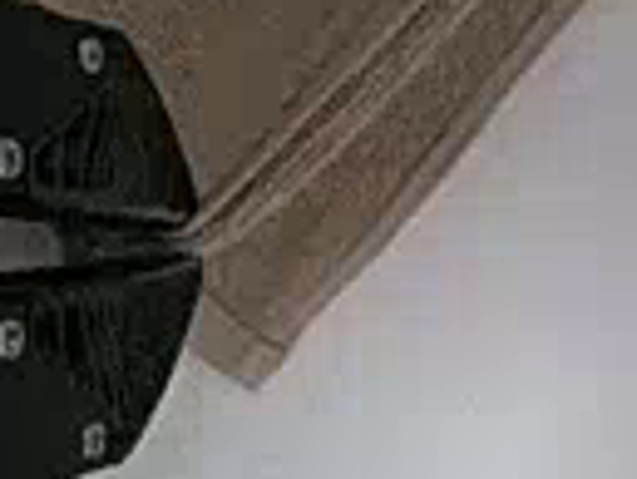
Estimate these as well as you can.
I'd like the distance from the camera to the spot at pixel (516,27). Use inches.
11.3 inches
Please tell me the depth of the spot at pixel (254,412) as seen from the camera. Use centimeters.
30.3 centimeters
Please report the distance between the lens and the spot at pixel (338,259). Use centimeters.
29.3 centimeters
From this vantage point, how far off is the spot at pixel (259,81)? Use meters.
0.271 meters
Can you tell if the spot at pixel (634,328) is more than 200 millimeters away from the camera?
Yes
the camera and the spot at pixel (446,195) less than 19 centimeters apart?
No
